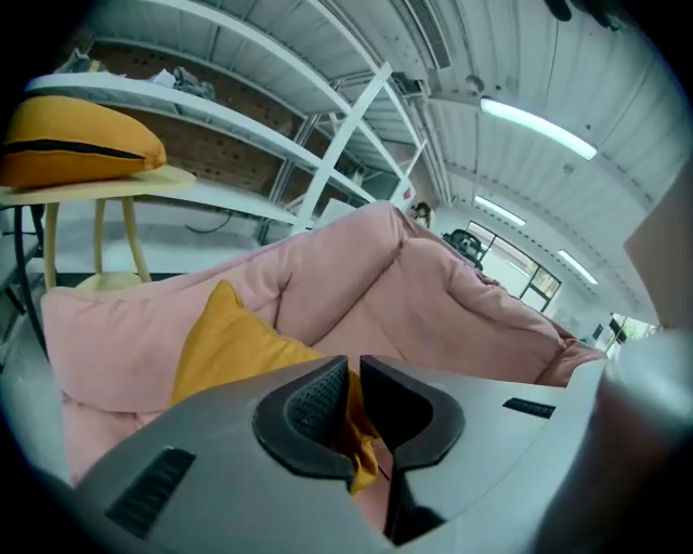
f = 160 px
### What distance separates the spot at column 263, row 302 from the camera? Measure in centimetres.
Roughly 24.6 centimetres.

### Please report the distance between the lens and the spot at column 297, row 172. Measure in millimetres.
Roughly 1446 millimetres.

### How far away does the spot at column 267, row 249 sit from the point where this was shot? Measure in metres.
Roughly 0.276 metres.

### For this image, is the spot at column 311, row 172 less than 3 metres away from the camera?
Yes.

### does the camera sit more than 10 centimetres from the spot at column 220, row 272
Yes.

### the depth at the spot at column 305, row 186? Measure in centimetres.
Roughly 160.8 centimetres.

